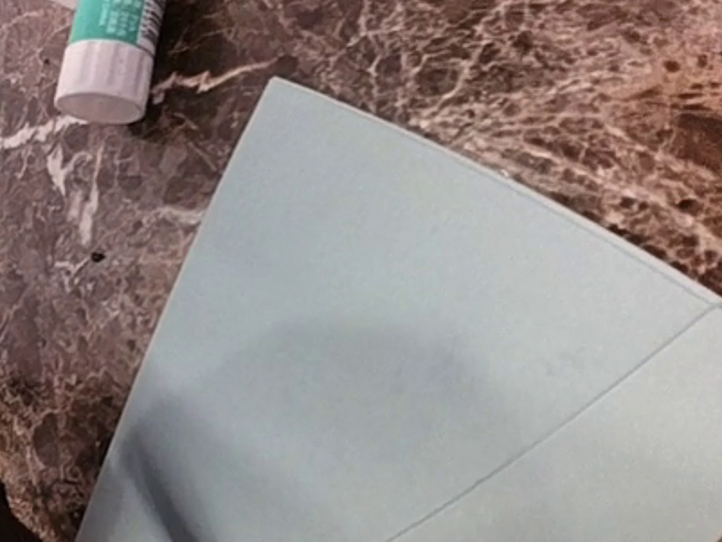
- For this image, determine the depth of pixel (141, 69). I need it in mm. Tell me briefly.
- I'd estimate 138 millimeters.
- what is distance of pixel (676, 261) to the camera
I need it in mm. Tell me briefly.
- It's about 77 millimeters away.
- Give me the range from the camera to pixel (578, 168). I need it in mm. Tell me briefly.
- The depth is 87 millimeters.
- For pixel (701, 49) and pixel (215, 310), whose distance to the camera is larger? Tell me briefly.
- Pixel (215, 310) is further away.
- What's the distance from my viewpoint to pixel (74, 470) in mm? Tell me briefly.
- Its depth is about 147 millimeters.
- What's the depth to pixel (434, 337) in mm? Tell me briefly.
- 95 millimeters or so.
